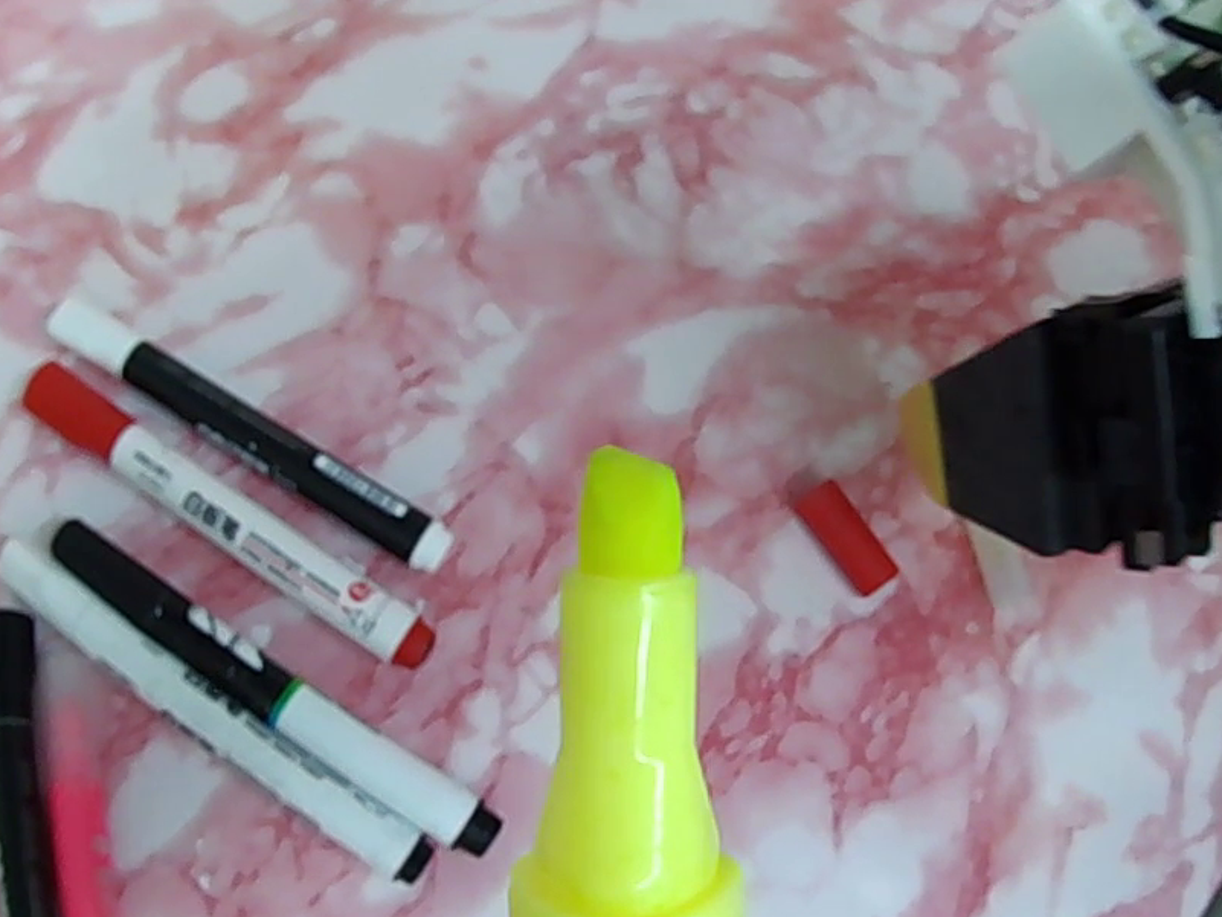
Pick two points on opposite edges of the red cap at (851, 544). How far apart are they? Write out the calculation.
Actual size: about 3.7 cm
Endpoints: (811, 490), (881, 585)
Apparent size = sqrt((881 - 811)^2 + (585 - 490)^2) = 118 px
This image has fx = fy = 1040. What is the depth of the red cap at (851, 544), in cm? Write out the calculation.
Depth = focal length * actual size / apparent size = 1040 * 3.7 / 118 = 32.6 cm
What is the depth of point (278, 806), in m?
0.26
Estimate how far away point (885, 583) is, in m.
0.34
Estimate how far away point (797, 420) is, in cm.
35.0
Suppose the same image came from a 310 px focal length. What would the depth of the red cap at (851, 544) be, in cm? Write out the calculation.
Depth = focal length * actual size / apparent size = 310 * 3.7 / 118 = 9.7 cm
